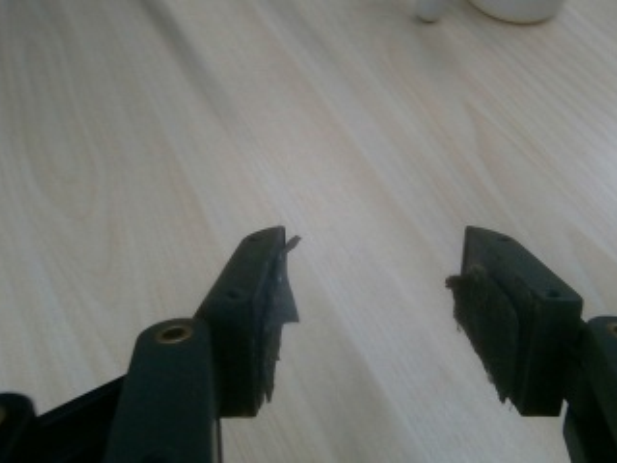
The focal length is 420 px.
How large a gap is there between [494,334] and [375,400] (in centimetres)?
8.5

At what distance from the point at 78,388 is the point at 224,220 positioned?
3.29 inches

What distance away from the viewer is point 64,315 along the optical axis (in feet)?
0.56

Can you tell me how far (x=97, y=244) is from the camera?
7.25 inches

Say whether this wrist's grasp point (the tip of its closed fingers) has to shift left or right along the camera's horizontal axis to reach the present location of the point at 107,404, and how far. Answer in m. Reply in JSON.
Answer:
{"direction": "left", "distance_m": 0.047}

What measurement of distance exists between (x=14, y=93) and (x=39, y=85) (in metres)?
0.01

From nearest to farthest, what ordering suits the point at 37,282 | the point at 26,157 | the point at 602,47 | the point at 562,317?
the point at 562,317 → the point at 37,282 → the point at 26,157 → the point at 602,47

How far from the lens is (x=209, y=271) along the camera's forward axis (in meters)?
0.18

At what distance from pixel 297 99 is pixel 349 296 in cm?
11.1

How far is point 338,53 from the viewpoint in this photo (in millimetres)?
240

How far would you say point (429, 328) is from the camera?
0.543ft

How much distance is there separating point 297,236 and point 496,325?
114 millimetres

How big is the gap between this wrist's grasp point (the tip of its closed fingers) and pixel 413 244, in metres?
0.08

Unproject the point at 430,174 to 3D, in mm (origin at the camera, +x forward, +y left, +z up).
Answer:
(201, -60, 28)

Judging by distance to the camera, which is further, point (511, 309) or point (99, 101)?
point (99, 101)

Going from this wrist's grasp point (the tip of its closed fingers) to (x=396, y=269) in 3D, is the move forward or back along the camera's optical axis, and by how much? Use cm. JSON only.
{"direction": "forward", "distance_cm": 6.6}

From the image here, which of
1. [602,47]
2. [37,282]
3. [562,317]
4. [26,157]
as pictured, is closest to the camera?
[562,317]

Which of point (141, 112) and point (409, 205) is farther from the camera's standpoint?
point (141, 112)

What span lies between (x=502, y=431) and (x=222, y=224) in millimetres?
138

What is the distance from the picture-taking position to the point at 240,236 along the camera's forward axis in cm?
18.6

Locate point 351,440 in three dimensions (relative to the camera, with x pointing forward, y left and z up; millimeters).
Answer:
(147, -16, -74)

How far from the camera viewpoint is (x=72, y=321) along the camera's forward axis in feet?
0.55

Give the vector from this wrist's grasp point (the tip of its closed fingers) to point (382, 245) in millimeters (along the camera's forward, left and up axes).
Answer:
(71, -16, 0)

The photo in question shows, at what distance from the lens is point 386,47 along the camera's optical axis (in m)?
0.24

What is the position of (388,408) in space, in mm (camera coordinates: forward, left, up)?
(152, -30, -65)

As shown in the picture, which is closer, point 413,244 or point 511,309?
point 511,309

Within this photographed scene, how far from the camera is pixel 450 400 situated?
153 millimetres
